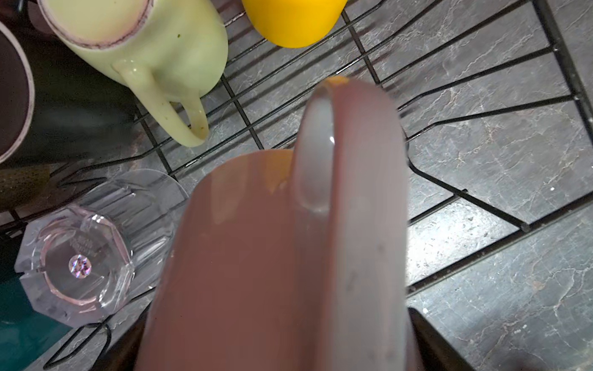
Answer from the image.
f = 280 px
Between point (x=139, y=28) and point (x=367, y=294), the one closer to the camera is point (x=367, y=294).
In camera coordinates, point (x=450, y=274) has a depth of 165mm.
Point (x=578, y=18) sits 253mm from the camera.
